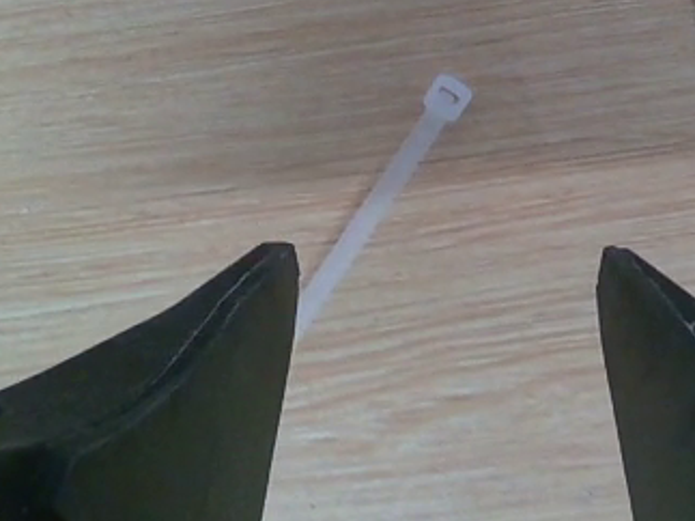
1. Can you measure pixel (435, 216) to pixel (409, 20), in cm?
4.0 centimeters
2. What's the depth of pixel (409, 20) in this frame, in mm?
162 millimeters, roughly.
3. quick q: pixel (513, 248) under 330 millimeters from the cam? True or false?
True.
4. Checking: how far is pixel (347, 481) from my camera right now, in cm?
Pixel (347, 481) sits about 18.7 centimeters away.
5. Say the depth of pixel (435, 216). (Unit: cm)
About 17.2 centimeters.
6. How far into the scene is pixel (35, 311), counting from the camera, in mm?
182 millimeters or so.
